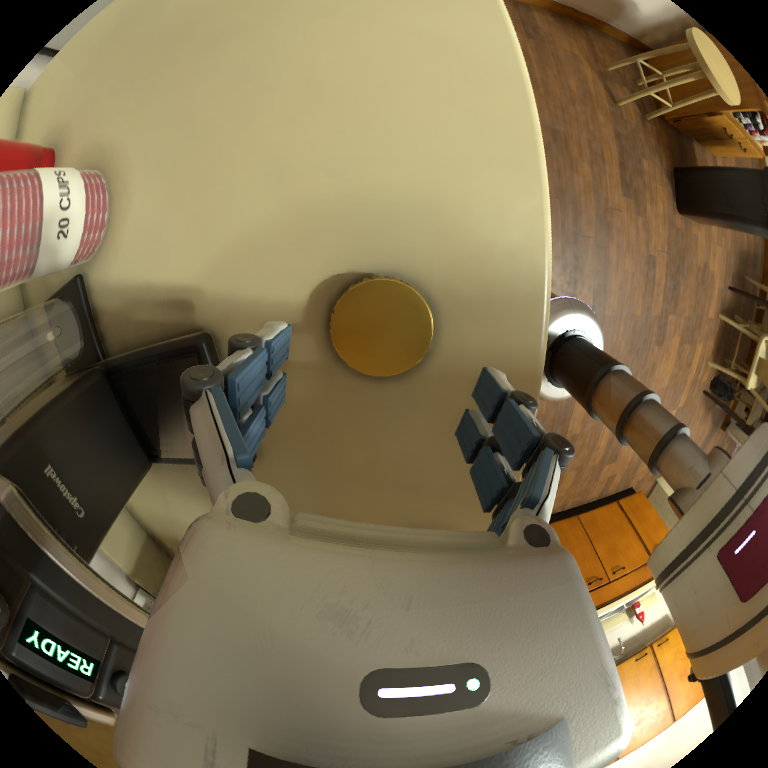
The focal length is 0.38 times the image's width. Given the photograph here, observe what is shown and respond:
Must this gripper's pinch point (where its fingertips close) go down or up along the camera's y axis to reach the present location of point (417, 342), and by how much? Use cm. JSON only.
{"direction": "up", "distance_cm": 3.2}

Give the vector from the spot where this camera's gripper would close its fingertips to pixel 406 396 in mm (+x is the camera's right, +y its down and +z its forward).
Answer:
(19, 6, 77)

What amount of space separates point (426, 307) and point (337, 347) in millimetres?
64

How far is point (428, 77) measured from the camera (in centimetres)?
11.2

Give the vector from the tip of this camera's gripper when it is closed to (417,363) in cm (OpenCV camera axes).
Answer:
(2.6, -1.9, 6.4)

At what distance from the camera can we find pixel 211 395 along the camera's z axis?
7.4 cm

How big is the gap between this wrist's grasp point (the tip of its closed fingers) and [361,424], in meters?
0.096

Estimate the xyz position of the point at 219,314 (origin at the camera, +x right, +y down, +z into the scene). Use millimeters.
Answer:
(-125, -53, 191)

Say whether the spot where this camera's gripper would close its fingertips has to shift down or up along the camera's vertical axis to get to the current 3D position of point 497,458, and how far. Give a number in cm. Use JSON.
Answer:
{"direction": "down", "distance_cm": 3.1}

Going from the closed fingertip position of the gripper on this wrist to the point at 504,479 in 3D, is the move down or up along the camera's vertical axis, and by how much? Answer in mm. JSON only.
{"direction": "down", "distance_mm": 38}

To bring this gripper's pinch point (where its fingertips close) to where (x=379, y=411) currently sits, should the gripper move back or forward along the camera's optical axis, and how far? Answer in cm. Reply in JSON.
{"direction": "forward", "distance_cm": 8.3}

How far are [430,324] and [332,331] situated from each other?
0.210 ft

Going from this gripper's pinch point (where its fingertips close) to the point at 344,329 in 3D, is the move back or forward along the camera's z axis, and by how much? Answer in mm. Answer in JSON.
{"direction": "forward", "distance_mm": 35}

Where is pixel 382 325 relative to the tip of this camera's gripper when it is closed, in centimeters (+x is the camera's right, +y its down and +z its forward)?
(0.1, -4.2, 3.5)

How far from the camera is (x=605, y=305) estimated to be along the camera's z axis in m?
1.062

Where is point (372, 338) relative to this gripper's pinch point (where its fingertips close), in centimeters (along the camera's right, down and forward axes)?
(-0.6, -3.4, 3.9)

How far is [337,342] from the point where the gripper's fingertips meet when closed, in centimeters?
5.9

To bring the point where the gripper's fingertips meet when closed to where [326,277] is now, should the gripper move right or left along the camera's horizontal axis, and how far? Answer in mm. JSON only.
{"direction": "left", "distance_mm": 37}

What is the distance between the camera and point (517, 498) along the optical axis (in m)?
0.085

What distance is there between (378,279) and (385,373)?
0.212ft
